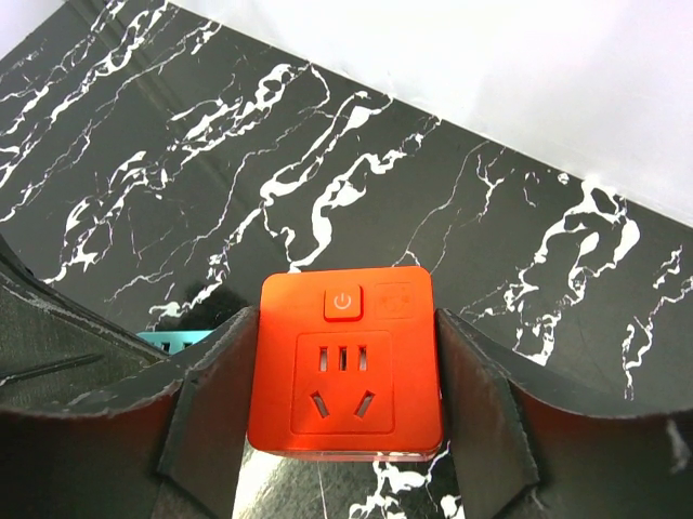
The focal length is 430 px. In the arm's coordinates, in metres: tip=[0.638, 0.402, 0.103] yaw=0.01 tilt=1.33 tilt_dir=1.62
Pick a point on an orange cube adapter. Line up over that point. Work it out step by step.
Orange cube adapter: at (348, 386)
Where the gripper would land: (345, 319)
Error right in the picture ≈ 0.004 m
Error up in the picture ≈ -0.025 m
Picture right, in the arm's axes = (cos(yaw), sin(yaw)) = (cos(0.01), sin(0.01)) = (1.000, 0.010)
Picture up, in the arm's axes = (-sin(yaw), cos(yaw)) = (-0.010, 1.000)
Move = error right · picture right + error up · picture up = 0.004 · (1.000, 0.010) + (-0.025) · (-0.010, 1.000) = (0.004, -0.025) m
Target = tip + move = (0.638, 0.402) + (0.004, -0.025) = (0.642, 0.377) m
Distance to move = √(0.004² + (-0.025)²) = 0.025 m
Lined up before the move (within 0.02 m)? 0.025 ≥ 0.02, so no
